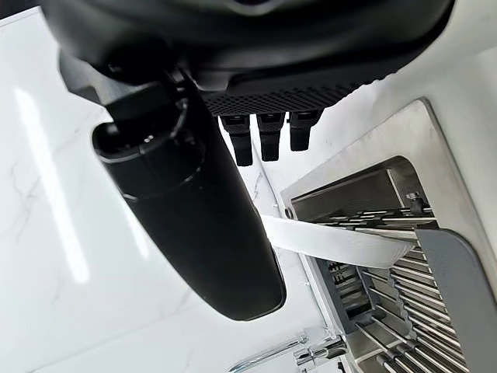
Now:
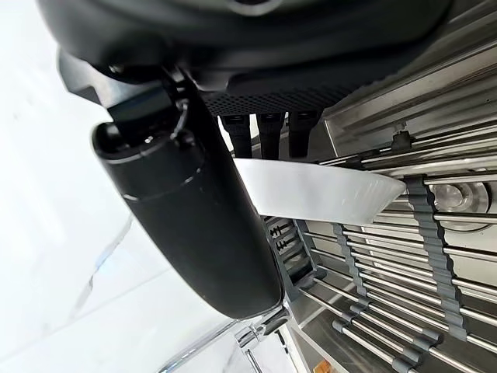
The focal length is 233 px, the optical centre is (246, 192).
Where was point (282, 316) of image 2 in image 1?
[340, 347]
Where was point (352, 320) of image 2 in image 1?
[395, 358]
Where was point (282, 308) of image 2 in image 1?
[340, 339]
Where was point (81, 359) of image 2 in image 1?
[180, 342]
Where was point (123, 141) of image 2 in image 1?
on the gripper
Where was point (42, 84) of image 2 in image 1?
hidden
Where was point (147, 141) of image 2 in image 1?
on the gripper
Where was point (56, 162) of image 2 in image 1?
hidden
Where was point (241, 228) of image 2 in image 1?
on the gripper
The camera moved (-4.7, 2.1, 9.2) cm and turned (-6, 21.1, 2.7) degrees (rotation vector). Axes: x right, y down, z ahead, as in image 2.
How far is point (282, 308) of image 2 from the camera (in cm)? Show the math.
Match in image 1: (340, 339)
Lens distortion: small
With the camera's turn undone = (340, 339) rotated by (6, -21.1, -2.7) degrees = (252, 295)
Disparity in x = 252 - 282 = -30 px
Pixels from centre = 252 - 246 = 6 px
Depth = (focal length * move right - pixels from centre * move ahead) / disparity = (233 * (-4.7) - 6 * 9.2) / (-30) = (-1095.1 - 55.2) / (-30) = -1150.3 / (-30) = 38.3 cm
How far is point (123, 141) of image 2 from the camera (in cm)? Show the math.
Match in image 1: it moves with the camera, so can't triangulate
Depth ~ 5.6 cm
